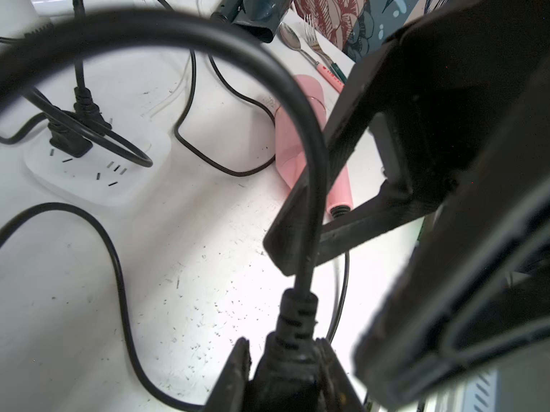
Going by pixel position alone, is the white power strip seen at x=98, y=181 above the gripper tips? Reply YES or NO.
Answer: YES
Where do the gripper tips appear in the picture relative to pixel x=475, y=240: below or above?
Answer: below
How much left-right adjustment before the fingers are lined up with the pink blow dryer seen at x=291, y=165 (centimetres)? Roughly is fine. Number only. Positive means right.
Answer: 1
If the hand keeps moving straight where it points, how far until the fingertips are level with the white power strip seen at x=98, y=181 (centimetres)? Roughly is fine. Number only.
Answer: 14
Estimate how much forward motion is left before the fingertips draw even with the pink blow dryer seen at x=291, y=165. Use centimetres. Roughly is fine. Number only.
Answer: 20
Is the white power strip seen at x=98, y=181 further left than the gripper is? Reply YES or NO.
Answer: YES
